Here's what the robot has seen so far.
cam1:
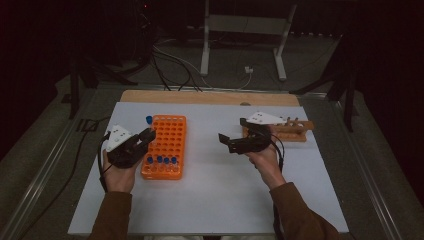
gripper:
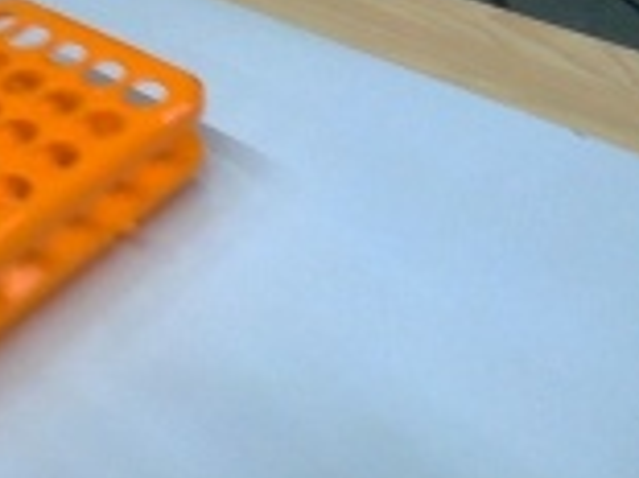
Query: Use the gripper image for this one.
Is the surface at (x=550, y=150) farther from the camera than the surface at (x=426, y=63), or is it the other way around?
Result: surface at (x=426, y=63)
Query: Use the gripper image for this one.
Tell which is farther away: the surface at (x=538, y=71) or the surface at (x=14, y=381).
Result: surface at (x=538, y=71)
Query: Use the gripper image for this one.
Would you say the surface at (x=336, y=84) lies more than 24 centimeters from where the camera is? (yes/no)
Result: Yes
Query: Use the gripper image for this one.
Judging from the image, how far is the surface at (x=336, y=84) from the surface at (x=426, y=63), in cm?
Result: 6.7
